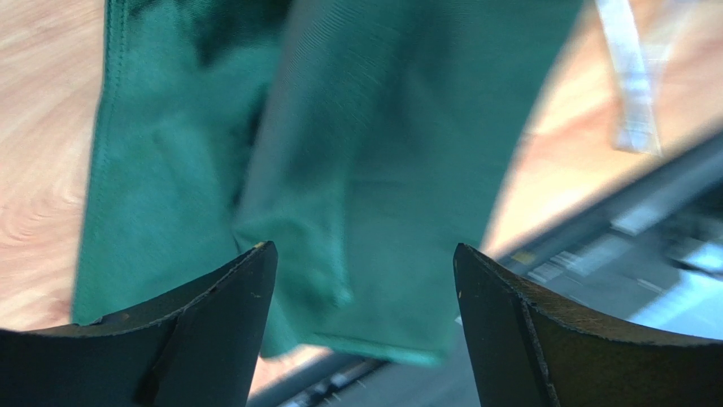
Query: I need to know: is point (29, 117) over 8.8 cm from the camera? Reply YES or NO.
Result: YES
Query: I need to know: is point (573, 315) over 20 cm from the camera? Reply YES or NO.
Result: NO
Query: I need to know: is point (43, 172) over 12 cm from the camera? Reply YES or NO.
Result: YES
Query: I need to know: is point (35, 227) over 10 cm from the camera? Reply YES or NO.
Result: YES
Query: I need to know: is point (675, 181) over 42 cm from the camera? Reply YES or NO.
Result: NO
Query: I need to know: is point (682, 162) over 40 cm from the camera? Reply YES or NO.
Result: NO
